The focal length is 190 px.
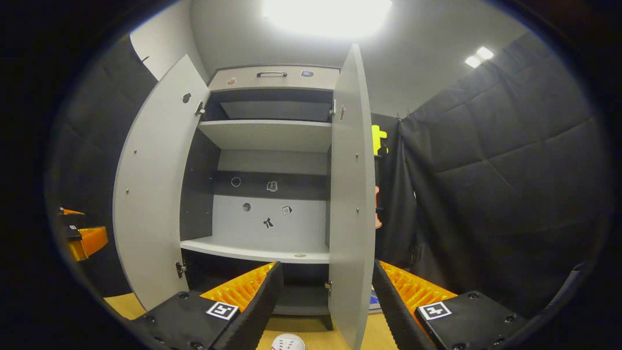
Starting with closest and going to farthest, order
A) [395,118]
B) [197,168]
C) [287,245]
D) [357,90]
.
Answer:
[357,90], [197,168], [287,245], [395,118]

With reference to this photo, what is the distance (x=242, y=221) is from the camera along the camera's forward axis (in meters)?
0.700

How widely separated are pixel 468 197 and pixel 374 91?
1.211 m

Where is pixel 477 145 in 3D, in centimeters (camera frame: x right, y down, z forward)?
(74.1, -17.4, 57.2)

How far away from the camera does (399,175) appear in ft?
3.943

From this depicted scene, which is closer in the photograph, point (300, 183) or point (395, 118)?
point (300, 183)

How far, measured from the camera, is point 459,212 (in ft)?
2.119

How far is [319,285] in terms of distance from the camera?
0.572 m

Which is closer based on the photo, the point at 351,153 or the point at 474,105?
the point at 351,153

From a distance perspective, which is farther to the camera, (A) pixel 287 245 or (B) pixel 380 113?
(B) pixel 380 113

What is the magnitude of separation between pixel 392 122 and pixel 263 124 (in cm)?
117.1

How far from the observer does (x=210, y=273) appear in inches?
22.35

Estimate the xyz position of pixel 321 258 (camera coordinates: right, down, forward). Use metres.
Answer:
(0.025, 0.250, 0.442)

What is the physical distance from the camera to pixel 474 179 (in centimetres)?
57.3

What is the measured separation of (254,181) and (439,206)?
953 millimetres

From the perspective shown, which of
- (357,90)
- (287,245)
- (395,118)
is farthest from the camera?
(395,118)

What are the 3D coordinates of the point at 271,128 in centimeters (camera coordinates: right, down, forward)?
(-13.2, -17.4, 58.7)

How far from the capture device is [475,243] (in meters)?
0.503

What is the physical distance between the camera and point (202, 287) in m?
0.438

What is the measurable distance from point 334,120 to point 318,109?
24.8 centimetres

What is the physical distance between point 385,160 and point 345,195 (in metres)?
1.055

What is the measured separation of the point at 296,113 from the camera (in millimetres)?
756

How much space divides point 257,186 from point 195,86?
0.511m
